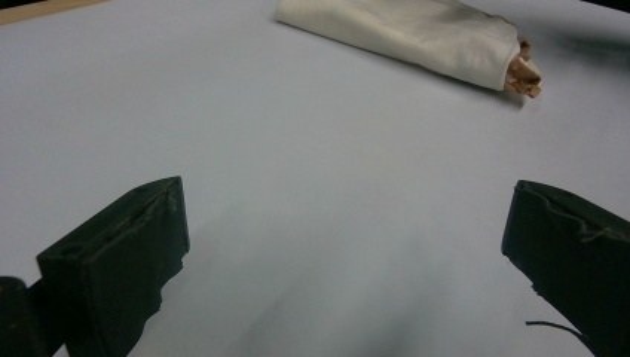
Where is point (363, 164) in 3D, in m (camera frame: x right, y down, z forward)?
(0.027, -0.008, 0.181)

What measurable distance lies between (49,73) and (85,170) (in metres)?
0.112

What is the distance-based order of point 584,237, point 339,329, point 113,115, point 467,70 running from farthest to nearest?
point 467,70
point 113,115
point 339,329
point 584,237

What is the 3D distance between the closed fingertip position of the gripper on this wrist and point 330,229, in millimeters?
41

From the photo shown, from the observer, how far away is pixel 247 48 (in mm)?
266

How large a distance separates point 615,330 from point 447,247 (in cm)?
8.8

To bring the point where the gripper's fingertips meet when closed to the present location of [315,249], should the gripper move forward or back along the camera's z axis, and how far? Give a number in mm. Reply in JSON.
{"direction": "forward", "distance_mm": 30}

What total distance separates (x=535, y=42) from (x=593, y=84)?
0.257 ft

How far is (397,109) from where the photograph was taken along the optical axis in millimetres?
221

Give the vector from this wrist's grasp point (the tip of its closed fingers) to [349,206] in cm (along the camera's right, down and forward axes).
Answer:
(0.8, 0.6, 4.8)

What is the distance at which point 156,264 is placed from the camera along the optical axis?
0.233 ft

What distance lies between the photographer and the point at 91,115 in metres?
0.196

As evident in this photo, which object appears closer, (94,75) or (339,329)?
(339,329)

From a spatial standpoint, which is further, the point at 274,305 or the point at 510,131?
the point at 510,131

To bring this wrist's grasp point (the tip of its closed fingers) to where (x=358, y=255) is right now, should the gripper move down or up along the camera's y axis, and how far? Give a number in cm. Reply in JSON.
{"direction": "down", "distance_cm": 2.6}

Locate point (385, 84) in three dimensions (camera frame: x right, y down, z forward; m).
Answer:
(0.053, -0.071, 0.242)

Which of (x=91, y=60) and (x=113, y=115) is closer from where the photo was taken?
(x=113, y=115)

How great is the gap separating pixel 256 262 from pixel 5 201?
0.403 ft

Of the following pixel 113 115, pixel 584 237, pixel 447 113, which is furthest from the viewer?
pixel 447 113

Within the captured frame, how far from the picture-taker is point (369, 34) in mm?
274

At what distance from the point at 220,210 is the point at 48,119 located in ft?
0.426

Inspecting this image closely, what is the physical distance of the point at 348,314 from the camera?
12.5 centimetres

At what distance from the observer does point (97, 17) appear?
28.9cm

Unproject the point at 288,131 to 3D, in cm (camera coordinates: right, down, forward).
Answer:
(-1.6, -2.9, 19.6)

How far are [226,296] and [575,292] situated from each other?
0.110 m

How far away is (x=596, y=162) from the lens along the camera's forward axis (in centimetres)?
19.6

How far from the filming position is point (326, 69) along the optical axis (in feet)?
0.827
